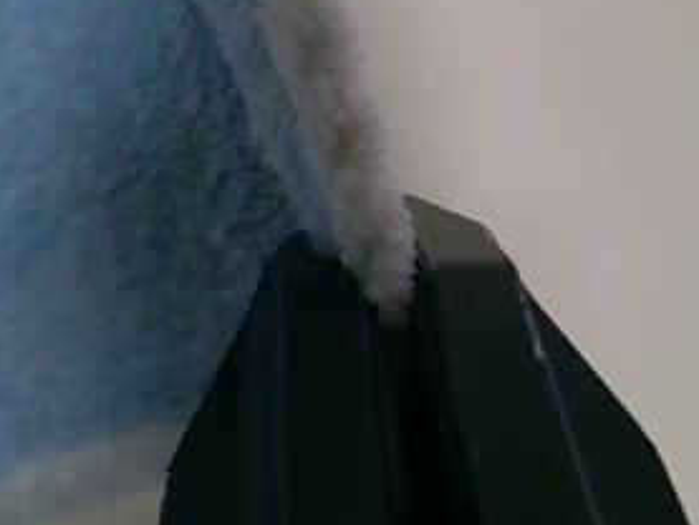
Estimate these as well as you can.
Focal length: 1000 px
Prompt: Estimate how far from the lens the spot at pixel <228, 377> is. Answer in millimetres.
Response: Roughly 70 millimetres.

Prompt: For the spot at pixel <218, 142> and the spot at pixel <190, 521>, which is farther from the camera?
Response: The spot at pixel <218, 142> sits farther back.

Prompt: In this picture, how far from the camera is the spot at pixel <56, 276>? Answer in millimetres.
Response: It's about 93 millimetres away.

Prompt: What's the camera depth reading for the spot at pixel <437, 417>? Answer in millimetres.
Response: About 67 millimetres.

